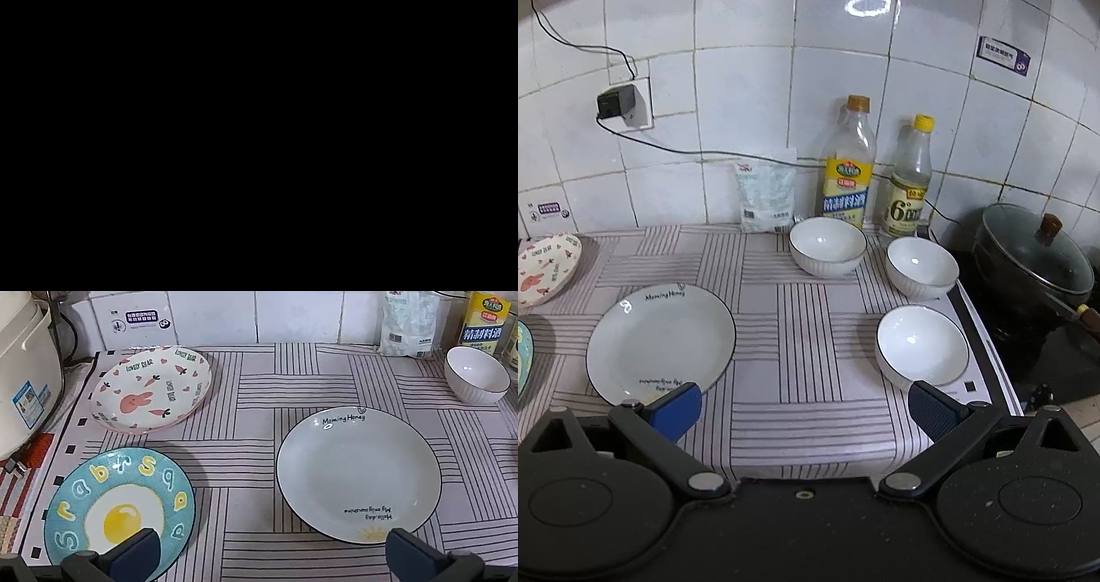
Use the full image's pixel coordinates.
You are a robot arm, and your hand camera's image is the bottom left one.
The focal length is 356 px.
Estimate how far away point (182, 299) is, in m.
0.58
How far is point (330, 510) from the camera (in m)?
0.44
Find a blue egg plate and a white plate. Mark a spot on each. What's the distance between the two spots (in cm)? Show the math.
Blue egg plate: pixel (120, 505), depth ≈ 44.2 cm
White plate: pixel (358, 475), depth ≈ 47.1 cm
Offset in the image plane ≈ 32.3 cm
Depth offset = 47.1 - 44.2 = 2.9 cm
Total distance = √(offset in the image plane² + depth offset²) = √(32.3² + 2.9²) = 32.4 cm
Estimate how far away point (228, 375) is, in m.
0.61
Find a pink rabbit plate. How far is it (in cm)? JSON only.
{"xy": [151, 388], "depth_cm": 60.0}
